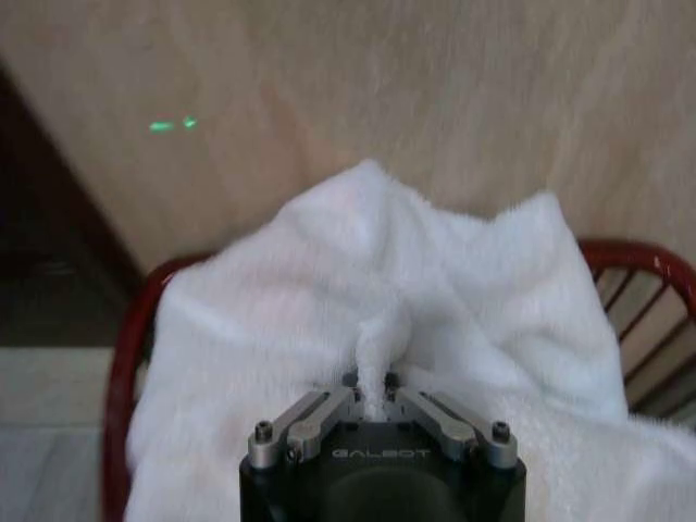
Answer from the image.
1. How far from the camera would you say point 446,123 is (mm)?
approx. 219 millimeters
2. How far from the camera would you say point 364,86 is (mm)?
approx. 207 millimeters
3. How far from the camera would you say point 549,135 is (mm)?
approx. 221 millimeters
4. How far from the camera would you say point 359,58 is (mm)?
approx. 197 millimeters
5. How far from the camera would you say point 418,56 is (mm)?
approx. 195 millimeters
